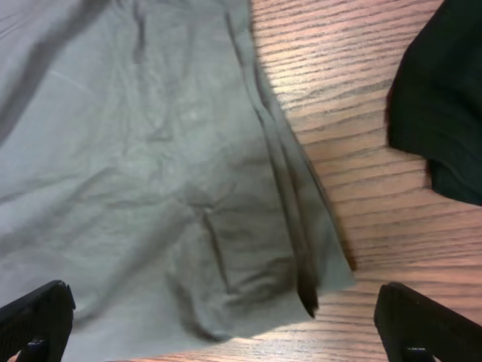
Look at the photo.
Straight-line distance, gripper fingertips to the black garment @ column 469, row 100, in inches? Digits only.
6.7
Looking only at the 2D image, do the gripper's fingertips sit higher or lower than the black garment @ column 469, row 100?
lower
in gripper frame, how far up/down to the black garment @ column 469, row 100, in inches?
1.5 up
